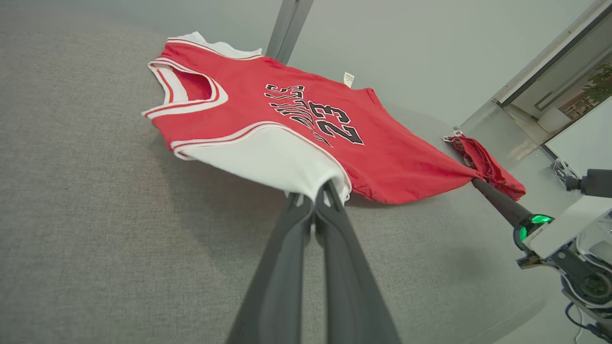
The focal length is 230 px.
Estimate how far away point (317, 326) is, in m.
0.187
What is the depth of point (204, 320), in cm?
16.3
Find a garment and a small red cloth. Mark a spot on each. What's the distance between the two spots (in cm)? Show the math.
Garment: pixel (239, 96), depth: about 29.5 cm
Small red cloth: pixel (479, 159), depth: about 48.7 cm
Difference in the image plane: about 46.0 cm
Depth difference = 48.7 - 29.5 = 19.2 cm
Distance = sqrt(difference in the image plane^2 + depth difference^2) = sqrt(46.0^2 + 19.2^2) = 49.8 cm
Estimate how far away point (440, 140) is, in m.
0.555
